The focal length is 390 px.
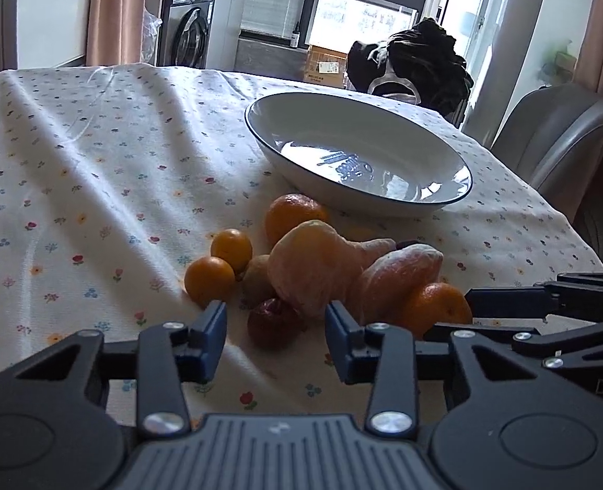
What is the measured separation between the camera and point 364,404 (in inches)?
6.81

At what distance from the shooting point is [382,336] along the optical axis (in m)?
0.101

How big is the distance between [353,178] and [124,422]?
263mm

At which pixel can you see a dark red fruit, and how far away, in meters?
[275,323], 0.179 meters

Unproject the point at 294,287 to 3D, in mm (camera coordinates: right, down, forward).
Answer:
(-3, 19, 175)

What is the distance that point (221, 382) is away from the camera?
161 millimetres

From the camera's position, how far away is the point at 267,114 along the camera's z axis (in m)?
0.342

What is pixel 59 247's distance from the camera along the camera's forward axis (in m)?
0.196

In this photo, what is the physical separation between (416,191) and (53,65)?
3.423 feet

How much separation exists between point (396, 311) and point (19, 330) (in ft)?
0.622

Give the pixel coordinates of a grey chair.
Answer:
[553, 140]

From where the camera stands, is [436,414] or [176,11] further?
[176,11]

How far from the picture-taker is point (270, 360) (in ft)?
0.590

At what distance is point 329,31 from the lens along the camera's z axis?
255.7 cm

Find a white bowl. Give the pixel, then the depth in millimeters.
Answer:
(361, 160), 363 millimeters

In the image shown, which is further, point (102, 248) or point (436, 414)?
point (102, 248)

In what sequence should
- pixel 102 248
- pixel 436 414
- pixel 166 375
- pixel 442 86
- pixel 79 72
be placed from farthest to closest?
pixel 442 86
pixel 79 72
pixel 102 248
pixel 436 414
pixel 166 375

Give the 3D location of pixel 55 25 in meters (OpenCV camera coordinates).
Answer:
(-0.668, -0.591, 0.778)

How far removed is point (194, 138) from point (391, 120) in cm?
21.1

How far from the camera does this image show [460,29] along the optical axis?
158.5cm
